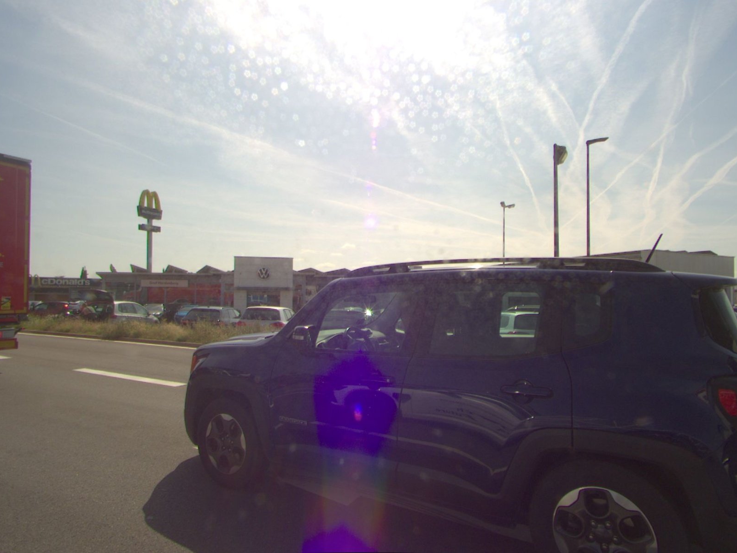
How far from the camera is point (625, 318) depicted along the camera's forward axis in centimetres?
222

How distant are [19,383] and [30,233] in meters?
3.02

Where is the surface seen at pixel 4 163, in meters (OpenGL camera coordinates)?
(-6.80, 2.02, -8.36)

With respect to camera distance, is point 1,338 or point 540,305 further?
point 1,338

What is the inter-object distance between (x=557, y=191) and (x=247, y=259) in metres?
28.8

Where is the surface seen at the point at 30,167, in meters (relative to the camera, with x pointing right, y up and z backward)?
(-6.58, 2.04, -8.73)

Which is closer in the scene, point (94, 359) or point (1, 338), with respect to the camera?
point (1, 338)

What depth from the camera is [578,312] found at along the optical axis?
2.41 m

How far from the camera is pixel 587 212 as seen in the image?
1846cm

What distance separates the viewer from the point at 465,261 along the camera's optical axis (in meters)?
2.79

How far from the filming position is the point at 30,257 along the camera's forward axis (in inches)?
343

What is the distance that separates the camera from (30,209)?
28.6ft

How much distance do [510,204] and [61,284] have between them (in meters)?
49.8

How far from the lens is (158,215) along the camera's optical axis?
52759mm

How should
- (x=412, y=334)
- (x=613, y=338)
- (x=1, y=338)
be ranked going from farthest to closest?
(x=1, y=338), (x=412, y=334), (x=613, y=338)

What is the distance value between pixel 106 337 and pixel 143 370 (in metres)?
6.93

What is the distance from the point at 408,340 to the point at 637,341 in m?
1.26

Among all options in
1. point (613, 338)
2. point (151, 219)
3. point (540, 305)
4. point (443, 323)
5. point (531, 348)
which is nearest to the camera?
point (613, 338)

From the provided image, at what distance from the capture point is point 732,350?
210cm

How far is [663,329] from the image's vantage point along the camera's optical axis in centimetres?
215

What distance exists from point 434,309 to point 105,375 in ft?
24.6

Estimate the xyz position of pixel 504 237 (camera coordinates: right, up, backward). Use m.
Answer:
(11.69, 3.26, -39.25)

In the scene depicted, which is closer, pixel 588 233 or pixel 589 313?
pixel 589 313
